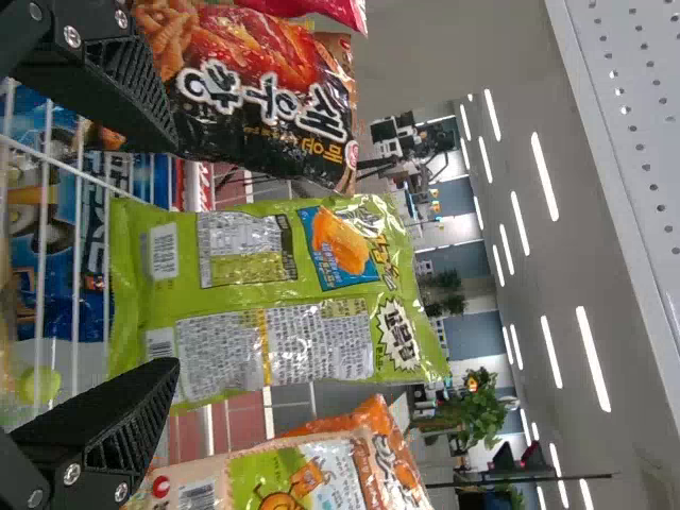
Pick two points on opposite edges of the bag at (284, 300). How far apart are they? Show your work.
Physical span ≈ 22.1 cm
Opposite edges: (116, 303), (418, 299)
Span in pixels = √((418 − 116)² + (303 − 299)²) = 302 px
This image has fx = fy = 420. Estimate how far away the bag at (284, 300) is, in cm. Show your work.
Depth = focal length × physical span ÷ span in pixels = 420 × 22.1 ÷ 302 = 30.7 cm
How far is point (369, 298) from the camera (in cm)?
30.4
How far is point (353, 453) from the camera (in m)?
0.290
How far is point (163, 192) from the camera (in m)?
0.379
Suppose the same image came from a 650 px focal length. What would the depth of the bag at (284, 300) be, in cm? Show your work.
Depth = focal length × physical span ÷ span in pixels = 650 × 22.1 ÷ 302 = 47.6 cm
